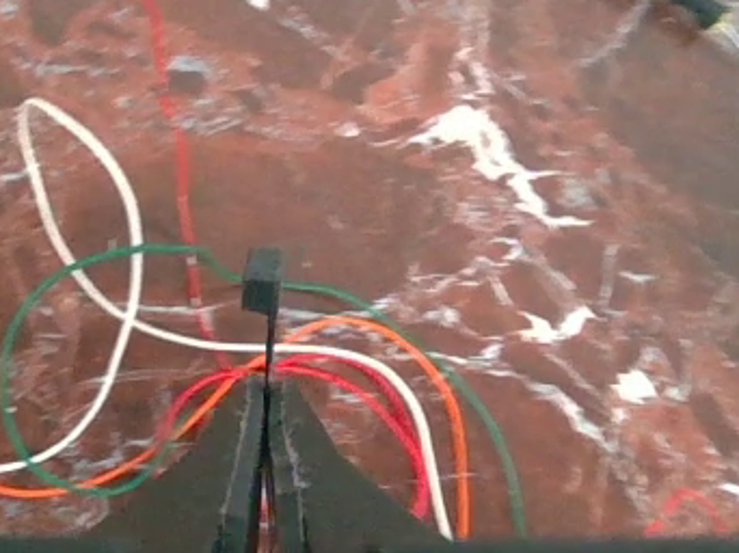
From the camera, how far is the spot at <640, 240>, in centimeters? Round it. 42
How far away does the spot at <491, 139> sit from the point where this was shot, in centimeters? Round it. 39
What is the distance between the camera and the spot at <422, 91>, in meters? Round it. 0.38
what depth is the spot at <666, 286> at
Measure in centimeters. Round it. 41
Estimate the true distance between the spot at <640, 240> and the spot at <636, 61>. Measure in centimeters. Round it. 12
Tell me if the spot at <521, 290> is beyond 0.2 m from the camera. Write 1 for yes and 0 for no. 1
